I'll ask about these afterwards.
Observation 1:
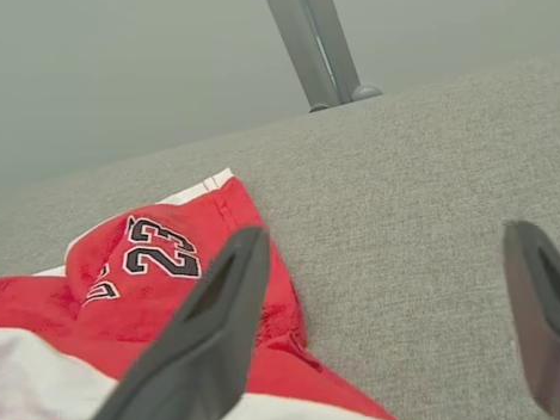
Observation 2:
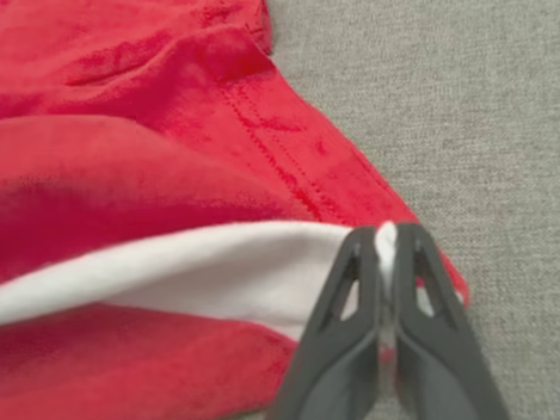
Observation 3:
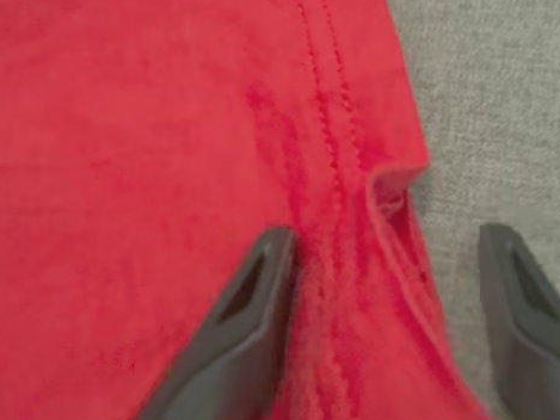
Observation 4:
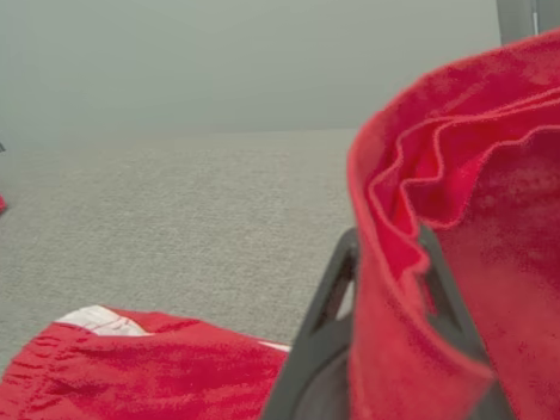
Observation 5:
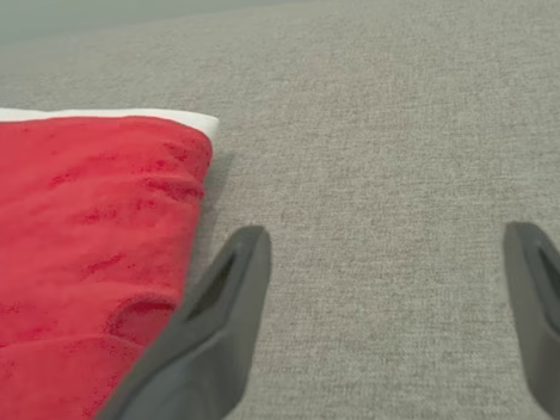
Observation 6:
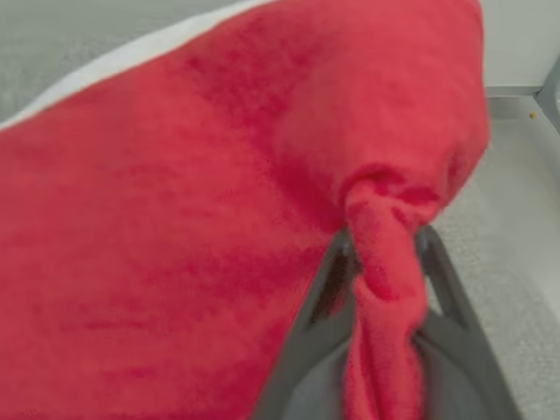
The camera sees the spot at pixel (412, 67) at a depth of 10.9 centimetres.
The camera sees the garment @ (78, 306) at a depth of 12.8 centimetres.
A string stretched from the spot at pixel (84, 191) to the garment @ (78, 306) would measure 2.8 centimetres.
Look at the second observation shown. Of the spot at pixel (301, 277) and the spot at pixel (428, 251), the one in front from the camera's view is the spot at pixel (428, 251).
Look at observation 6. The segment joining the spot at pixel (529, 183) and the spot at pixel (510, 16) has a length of 25.1 centimetres.
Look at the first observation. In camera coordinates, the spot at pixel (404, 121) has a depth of 36.1 centimetres.
